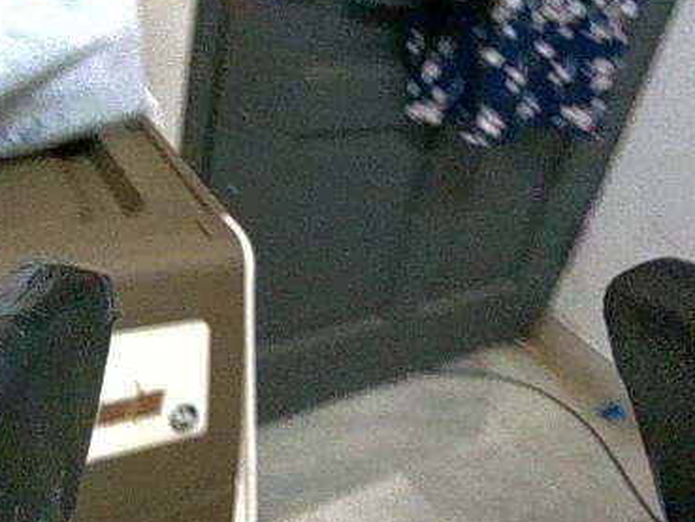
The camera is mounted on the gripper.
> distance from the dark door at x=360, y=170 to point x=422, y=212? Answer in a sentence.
From the dark door at x=360, y=170 to point x=422, y=212 it is 15.5 cm.
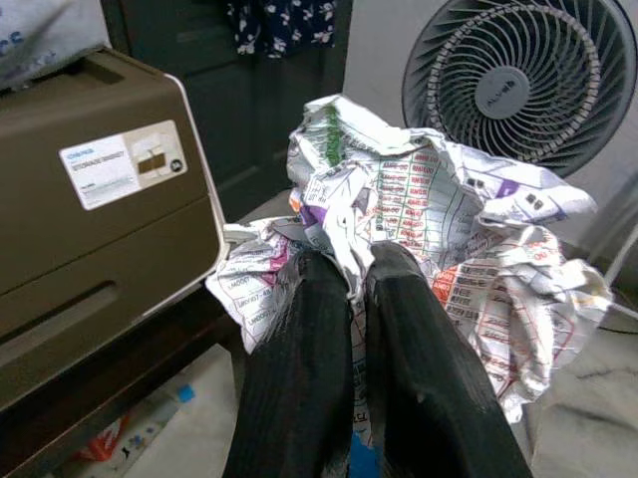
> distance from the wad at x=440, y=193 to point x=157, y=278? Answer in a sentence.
From the wad at x=440, y=193 to point x=157, y=278 it is 33.8 cm.
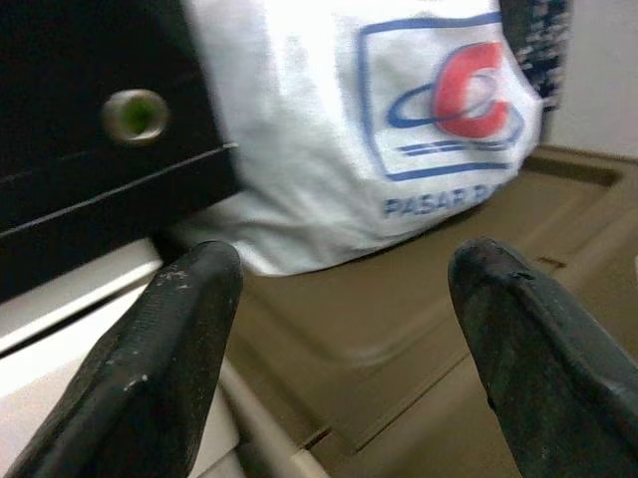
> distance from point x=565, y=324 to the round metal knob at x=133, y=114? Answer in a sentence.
From point x=565, y=324 to the round metal knob at x=133, y=114 it is 20.2 cm.
